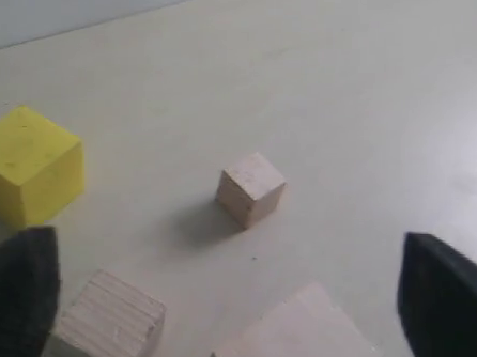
Query: Want to know: the yellow cube located at column 21, row 165 or the wood cube located at column 105, row 339, nearer the gripper tips?
Result: the wood cube
Query: Measure the gap from the fingertips to the smallest cube located at column 251, row 186. In mm, please. Roughly is fine.
Result: 301 mm
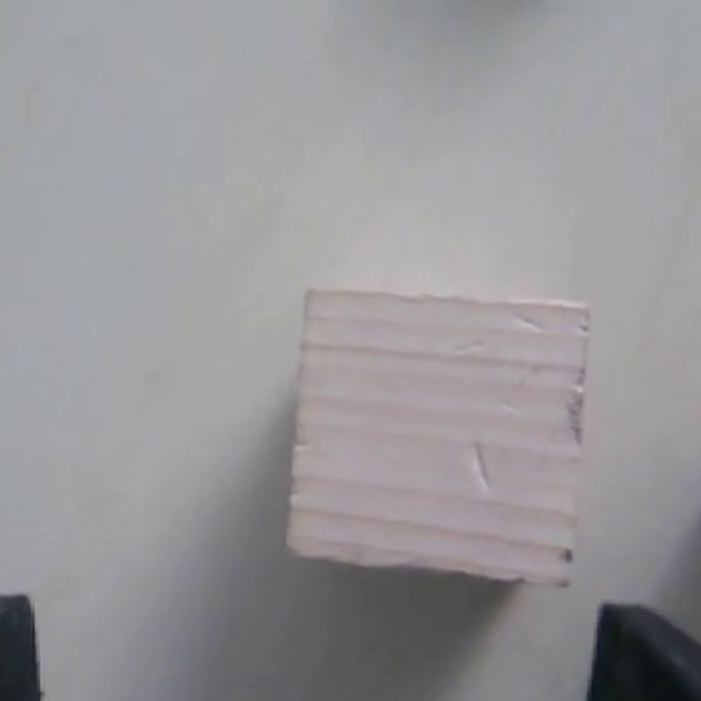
Query: Measure the gap from the fingertips to the wood cube located at column 438, row 440. In mm, please. Roughly is fine.
Result: 57 mm
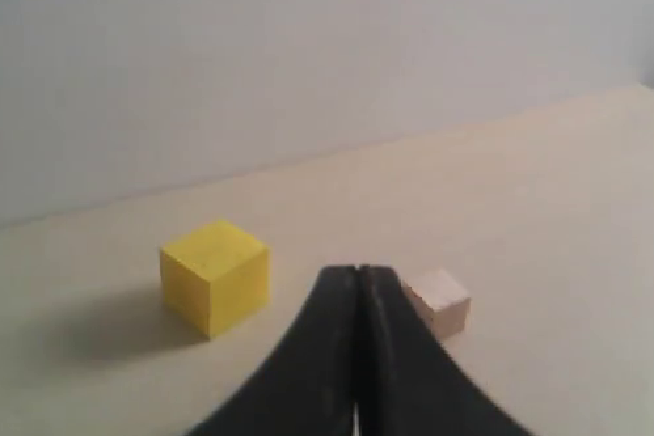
Query: Measure the gap from the fingertips to the yellow cube located at column 215, row 269. In mm, please. Roughly is fine.
Result: 381 mm
